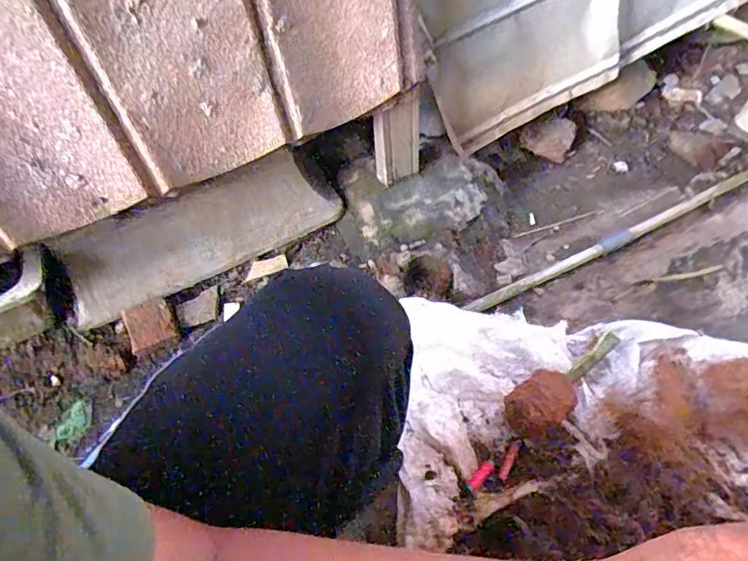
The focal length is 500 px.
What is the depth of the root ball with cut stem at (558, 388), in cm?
77.2
